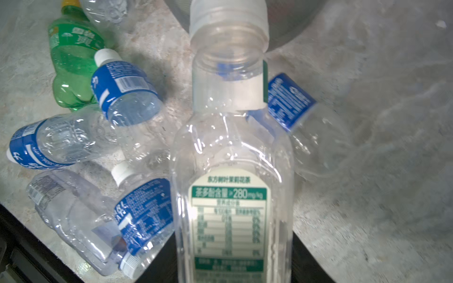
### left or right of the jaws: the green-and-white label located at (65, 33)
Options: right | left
left

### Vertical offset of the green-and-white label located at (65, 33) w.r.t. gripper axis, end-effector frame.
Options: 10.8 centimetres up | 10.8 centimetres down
10.8 centimetres up

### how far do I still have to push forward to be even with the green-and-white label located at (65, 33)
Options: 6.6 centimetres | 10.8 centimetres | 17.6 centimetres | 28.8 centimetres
17.6 centimetres

